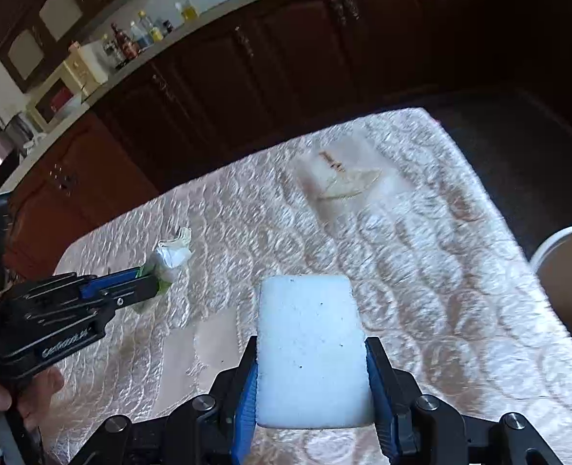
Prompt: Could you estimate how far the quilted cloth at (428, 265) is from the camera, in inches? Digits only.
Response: 8.3

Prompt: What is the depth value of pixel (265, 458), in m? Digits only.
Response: 0.139

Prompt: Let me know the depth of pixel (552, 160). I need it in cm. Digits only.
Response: 81.3

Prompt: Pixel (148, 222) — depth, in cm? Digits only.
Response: 46.4

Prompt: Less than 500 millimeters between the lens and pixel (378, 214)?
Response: yep

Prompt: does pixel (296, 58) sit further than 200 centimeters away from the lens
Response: nope

